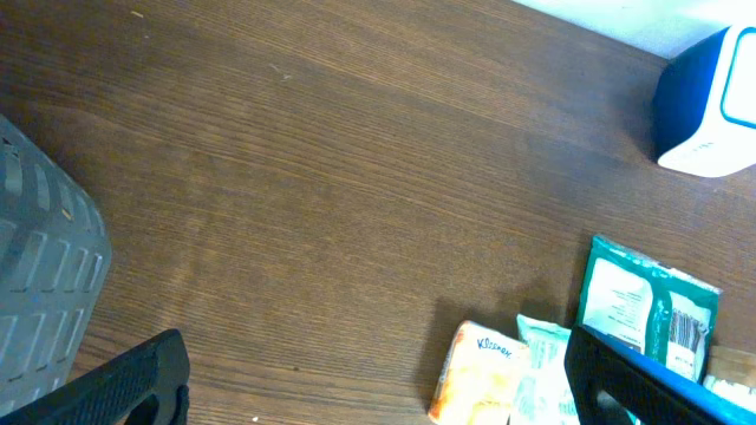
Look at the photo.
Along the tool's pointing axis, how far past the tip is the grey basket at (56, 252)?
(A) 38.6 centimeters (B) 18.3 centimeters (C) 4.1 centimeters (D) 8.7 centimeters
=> D
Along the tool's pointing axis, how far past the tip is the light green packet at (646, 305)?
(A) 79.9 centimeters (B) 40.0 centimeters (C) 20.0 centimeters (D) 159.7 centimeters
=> C
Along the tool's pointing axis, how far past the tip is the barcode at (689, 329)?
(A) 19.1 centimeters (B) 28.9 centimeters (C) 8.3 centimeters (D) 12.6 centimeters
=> A
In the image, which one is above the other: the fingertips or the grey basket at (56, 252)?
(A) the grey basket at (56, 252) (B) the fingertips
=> A
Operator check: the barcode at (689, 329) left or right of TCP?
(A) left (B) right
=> B
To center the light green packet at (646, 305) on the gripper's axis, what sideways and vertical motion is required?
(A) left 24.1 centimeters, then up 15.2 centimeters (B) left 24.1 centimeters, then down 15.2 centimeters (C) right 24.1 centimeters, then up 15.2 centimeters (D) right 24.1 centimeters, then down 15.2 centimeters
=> D
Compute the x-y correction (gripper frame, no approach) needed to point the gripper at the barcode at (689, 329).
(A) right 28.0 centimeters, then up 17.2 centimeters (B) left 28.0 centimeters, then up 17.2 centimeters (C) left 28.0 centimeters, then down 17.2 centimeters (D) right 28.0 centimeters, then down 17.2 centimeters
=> D
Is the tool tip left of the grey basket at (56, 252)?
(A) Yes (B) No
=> B
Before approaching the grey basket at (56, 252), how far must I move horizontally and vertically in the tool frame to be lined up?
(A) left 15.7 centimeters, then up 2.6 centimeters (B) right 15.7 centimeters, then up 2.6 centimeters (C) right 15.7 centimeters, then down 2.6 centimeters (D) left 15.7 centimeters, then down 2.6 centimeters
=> D
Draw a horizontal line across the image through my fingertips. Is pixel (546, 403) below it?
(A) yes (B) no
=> A
